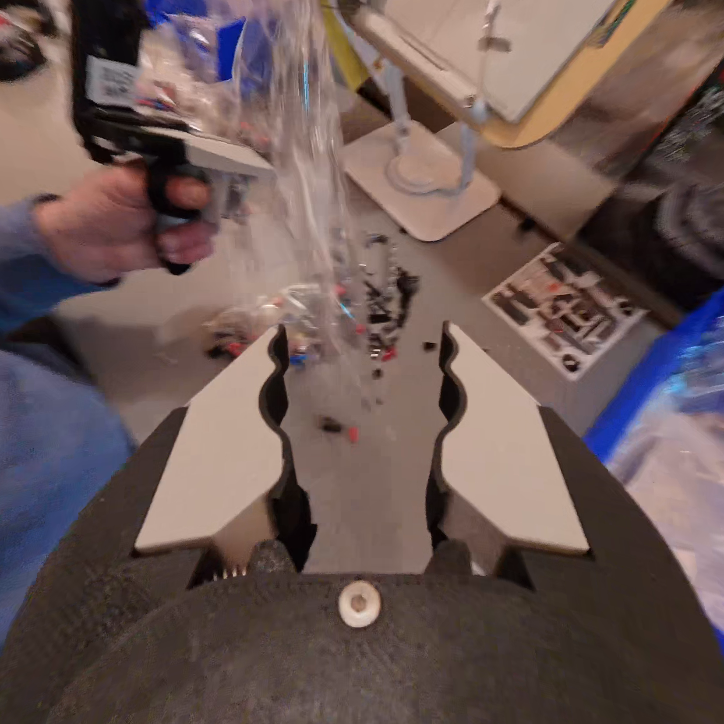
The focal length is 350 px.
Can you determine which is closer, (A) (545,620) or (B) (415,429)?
(A) (545,620)

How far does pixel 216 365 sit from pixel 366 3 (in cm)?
44.1

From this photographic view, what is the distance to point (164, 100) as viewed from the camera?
21.46 inches

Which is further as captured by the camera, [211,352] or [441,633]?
[211,352]

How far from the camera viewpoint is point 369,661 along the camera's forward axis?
44 mm

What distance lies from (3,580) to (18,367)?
0.578ft

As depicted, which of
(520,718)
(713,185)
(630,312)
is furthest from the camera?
(630,312)

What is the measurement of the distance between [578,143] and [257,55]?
84.23 inches

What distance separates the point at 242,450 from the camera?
0.08 meters

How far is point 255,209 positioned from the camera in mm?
270

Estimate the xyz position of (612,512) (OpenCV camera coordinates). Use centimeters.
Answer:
(4.7, 2.8, 6.6)

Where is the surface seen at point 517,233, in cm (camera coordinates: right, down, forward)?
(22.8, -18.8, 51.4)

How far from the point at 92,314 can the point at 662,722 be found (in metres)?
0.54

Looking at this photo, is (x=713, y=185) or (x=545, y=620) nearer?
(x=545, y=620)

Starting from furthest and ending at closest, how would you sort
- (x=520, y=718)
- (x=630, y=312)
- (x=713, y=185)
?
1. (x=630, y=312)
2. (x=713, y=185)
3. (x=520, y=718)

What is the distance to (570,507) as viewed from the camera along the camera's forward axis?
6.7cm

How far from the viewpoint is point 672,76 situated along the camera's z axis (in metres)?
2.03

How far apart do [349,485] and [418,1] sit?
51.3 cm

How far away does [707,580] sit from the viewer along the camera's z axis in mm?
291

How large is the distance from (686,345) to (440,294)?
255mm

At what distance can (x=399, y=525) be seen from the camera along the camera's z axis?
1.170 ft

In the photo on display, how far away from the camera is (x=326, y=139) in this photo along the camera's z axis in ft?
0.72

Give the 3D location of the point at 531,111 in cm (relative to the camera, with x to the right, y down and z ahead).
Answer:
(16.1, -23.9, 33.4)
